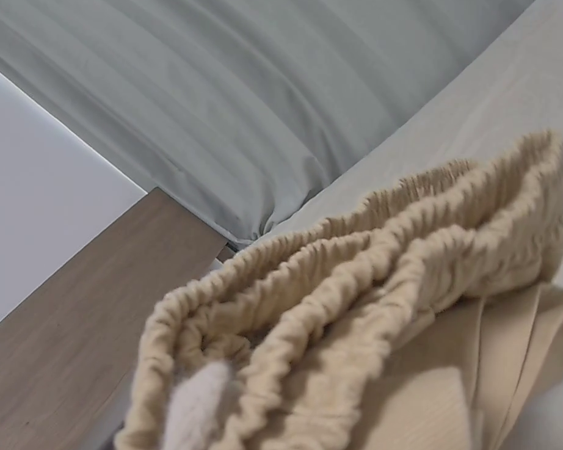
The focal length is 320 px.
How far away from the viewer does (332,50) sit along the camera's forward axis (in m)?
0.873

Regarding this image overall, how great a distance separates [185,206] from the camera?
1277 millimetres

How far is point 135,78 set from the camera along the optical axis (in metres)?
1.035

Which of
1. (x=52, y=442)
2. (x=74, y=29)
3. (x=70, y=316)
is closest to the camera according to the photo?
(x=52, y=442)

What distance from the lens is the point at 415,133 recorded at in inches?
30.43

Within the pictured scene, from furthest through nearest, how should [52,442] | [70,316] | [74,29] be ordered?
1. [74,29]
2. [70,316]
3. [52,442]

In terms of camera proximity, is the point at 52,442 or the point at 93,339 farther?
the point at 93,339

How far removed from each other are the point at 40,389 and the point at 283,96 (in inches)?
44.66

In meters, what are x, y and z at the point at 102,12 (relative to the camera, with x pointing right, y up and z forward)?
(-0.605, 0.805, 0.906)

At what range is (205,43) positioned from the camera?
0.910 meters

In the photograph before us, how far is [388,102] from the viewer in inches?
36.47

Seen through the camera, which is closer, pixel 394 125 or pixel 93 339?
pixel 93 339

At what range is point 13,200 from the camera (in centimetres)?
86.7

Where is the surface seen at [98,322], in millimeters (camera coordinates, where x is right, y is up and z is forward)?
(-543, -300, 820)

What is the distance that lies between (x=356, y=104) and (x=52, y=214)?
110.5cm

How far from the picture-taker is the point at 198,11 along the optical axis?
0.880 meters

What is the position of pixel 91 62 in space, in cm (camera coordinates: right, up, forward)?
(-71.3, 66.7, 102.1)

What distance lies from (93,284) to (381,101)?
3.478 feet

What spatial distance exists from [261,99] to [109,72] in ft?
2.060

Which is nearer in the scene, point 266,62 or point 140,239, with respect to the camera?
point 266,62

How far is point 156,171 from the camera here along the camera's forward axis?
48.44 inches

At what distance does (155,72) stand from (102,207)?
1.844ft

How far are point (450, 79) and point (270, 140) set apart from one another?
1.900 ft
